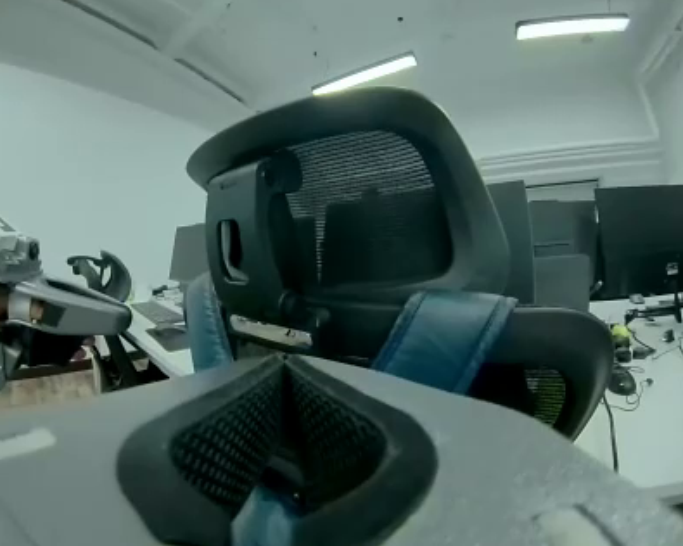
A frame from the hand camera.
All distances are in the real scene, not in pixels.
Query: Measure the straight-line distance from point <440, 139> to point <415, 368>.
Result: 5.8 inches
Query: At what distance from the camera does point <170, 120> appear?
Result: 78.7 inches
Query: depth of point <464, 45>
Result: 85.8 inches
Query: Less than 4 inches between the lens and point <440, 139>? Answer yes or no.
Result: No
